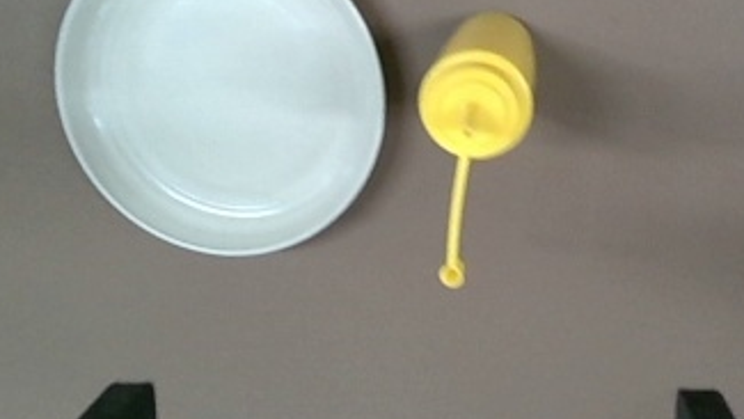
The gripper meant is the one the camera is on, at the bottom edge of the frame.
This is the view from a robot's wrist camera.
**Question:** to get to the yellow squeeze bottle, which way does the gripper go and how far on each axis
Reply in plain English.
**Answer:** Shift 0.012 metres right, 0.034 metres up and 0.206 metres forward.

